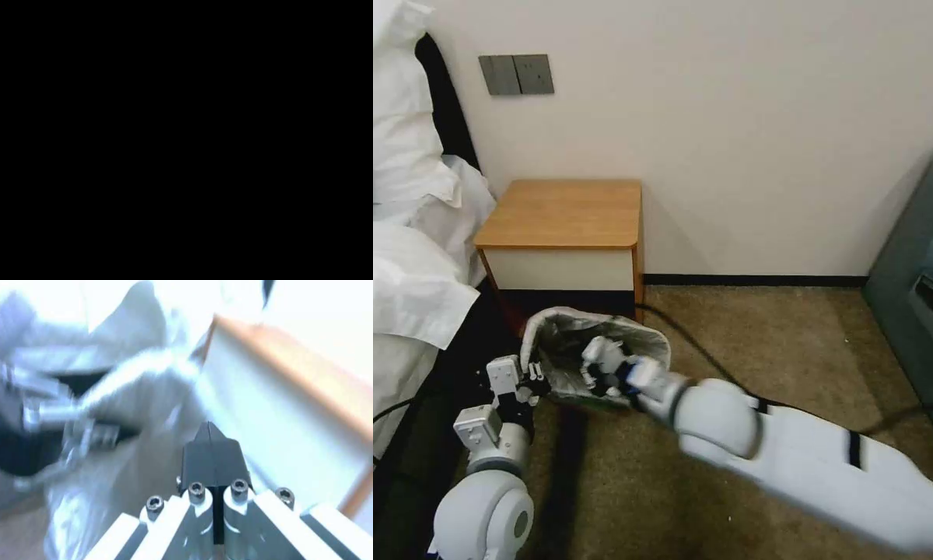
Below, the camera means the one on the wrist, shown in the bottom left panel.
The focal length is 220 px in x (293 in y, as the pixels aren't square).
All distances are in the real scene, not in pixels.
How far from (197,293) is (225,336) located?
0.496 ft

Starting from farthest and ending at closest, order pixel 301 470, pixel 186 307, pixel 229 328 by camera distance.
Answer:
pixel 186 307
pixel 229 328
pixel 301 470

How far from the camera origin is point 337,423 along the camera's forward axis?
0.31m

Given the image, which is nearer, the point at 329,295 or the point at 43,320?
the point at 43,320

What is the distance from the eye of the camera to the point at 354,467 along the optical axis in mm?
308

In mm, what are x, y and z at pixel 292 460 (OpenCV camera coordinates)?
(193, 56, 385)

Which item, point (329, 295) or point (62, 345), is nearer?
point (62, 345)

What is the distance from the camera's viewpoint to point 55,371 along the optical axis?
404 millimetres

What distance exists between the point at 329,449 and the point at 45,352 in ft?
1.61

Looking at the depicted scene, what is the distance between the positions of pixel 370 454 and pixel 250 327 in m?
0.35

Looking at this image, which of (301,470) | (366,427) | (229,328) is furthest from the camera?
(229,328)

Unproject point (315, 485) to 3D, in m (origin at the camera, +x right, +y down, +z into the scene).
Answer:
(0.219, 0.084, 0.357)

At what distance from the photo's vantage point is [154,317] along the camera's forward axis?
1.241ft

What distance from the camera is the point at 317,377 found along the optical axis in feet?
1.29

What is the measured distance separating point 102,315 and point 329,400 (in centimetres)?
35.6

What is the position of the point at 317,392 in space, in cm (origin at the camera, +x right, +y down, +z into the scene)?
(20.6, -3.1, 32.8)

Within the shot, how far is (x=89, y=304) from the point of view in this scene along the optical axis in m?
0.33

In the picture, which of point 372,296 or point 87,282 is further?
point 372,296

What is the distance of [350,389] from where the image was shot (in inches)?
16.47

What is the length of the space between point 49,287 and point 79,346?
0.273ft

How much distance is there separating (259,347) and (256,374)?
4.0 cm

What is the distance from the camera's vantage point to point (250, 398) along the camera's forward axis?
44.3 cm

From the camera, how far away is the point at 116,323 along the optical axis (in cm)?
38.9
